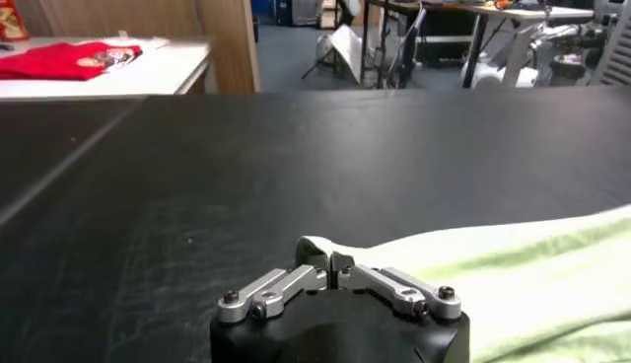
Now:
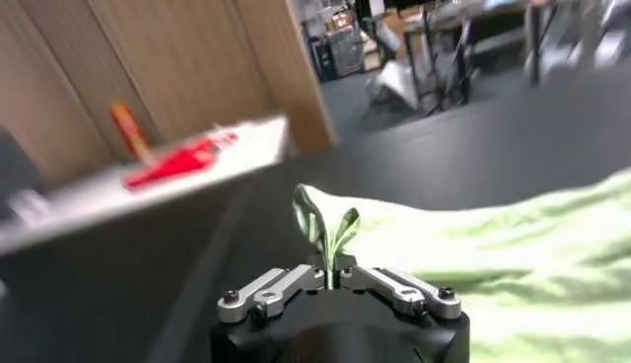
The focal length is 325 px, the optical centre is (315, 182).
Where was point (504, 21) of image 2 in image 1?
[457, 17]
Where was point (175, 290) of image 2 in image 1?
out of view
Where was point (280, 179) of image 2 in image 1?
[167, 114]
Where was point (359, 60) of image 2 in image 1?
[316, 14]
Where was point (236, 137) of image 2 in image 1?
[139, 52]
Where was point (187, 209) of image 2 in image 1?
[38, 123]
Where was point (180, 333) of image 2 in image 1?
out of view
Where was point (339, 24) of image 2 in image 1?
out of view
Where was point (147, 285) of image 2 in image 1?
out of view
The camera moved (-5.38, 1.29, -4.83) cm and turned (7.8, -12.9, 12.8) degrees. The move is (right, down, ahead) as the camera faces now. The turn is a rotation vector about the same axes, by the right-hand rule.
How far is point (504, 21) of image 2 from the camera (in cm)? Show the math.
Match in image 1: (457, 17)
Lens distortion: small
With the camera's turn undone = (457, 17) rotated by (-7.8, 12.9, -12.8) degrees = (501, 17)
Parallax in y = 17 - 21 = -4 px, too small to triangulate
Estimated depth ≈ 333.7 cm
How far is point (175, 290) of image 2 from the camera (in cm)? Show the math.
Match in image 1: out of view, so can't triangulate
Estimated depth ≈ 37.8 cm
